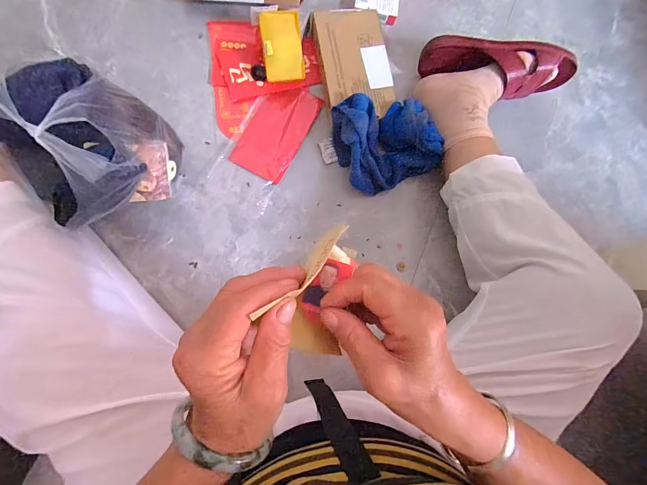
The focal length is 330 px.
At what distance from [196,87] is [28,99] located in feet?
0.769

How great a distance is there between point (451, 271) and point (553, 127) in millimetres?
336

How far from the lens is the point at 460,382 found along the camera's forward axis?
23.1 cm

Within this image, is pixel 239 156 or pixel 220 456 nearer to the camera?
pixel 220 456

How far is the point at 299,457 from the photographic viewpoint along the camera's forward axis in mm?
293

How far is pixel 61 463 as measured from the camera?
372 millimetres

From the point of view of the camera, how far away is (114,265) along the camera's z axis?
465mm

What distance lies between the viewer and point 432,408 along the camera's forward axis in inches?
8.23

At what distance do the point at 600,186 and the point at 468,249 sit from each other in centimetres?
33.9

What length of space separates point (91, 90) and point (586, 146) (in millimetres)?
773

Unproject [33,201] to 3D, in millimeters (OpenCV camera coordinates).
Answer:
(-362, -52, 413)

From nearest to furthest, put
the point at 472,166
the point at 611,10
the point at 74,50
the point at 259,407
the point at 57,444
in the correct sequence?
the point at 259,407 < the point at 57,444 < the point at 472,166 < the point at 74,50 < the point at 611,10

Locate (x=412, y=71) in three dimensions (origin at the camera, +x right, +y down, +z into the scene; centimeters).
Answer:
(15.9, -30.4, 58.9)

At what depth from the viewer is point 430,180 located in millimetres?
541

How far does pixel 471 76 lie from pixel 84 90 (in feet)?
1.703

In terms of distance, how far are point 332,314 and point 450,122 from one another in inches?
16.37

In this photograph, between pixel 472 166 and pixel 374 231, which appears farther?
pixel 374 231

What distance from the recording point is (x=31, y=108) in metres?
0.354

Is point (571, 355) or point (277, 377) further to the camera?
point (571, 355)

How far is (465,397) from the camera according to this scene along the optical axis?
229mm

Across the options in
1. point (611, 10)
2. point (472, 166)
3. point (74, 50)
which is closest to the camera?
point (472, 166)

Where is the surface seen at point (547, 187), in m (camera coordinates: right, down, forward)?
(0.401, -0.098, 0.593)

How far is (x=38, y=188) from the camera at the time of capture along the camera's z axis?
0.406 m
